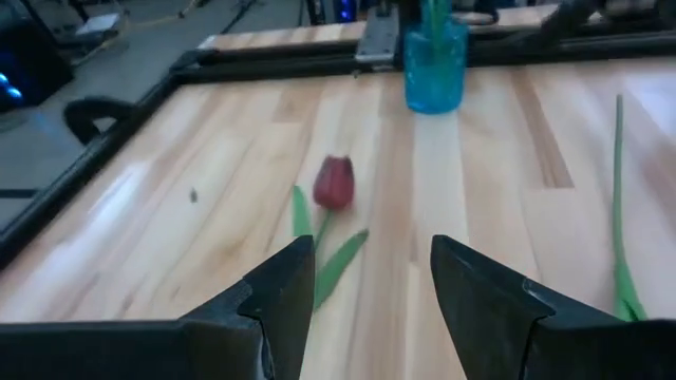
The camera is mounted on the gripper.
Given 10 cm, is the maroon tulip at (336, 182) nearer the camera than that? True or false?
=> False.
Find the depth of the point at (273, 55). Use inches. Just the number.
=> 20.4
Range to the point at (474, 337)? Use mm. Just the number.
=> 78
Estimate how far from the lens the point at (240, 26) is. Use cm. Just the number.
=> 321.0
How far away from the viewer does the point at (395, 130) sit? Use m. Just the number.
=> 0.369
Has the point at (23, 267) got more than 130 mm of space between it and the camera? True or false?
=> True.
